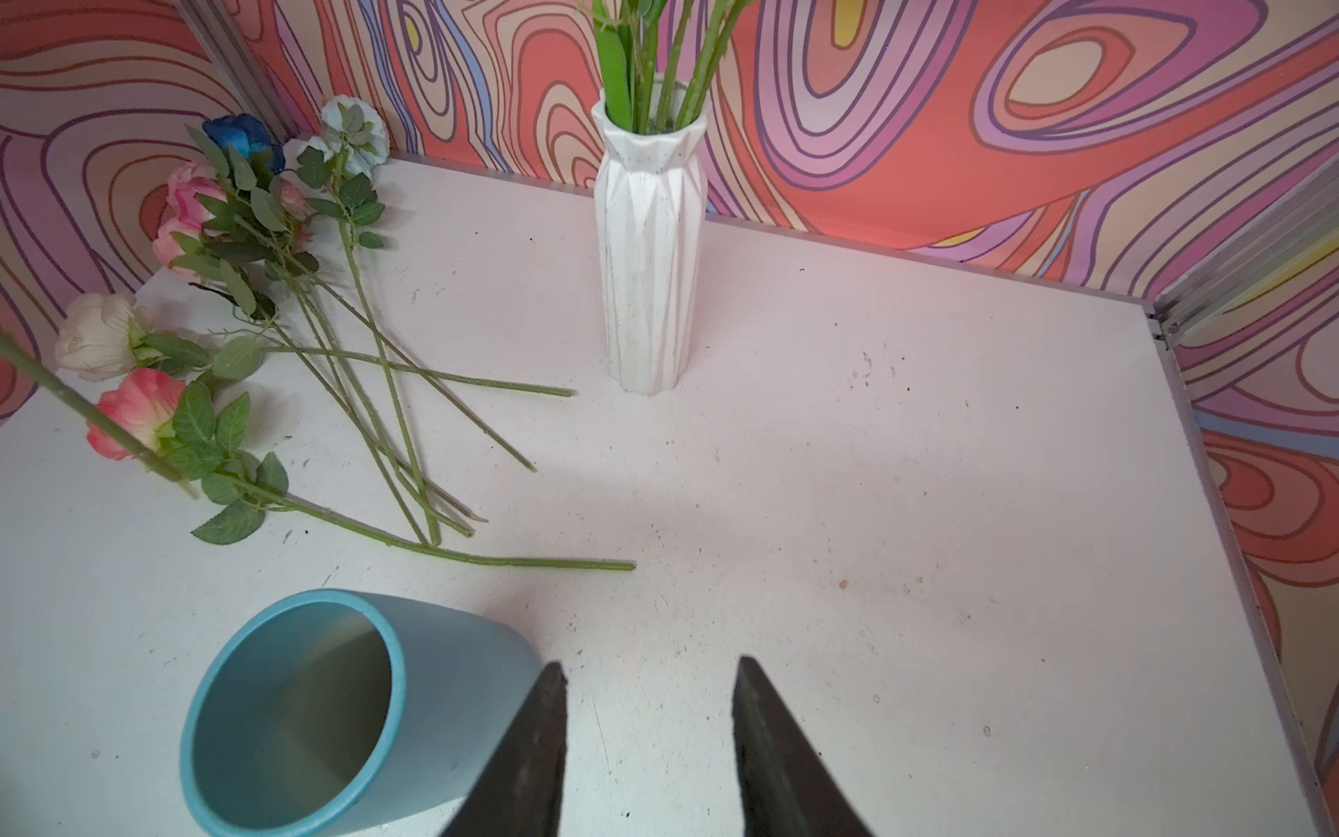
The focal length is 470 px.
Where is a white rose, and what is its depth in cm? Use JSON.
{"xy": [95, 350], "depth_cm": 42.9}
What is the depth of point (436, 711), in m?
0.179
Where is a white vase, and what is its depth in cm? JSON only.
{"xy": [653, 178], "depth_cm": 29.8}
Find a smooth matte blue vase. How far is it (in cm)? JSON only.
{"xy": [415, 699], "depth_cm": 16.6}
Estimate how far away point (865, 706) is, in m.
0.348
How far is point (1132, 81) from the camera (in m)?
0.420
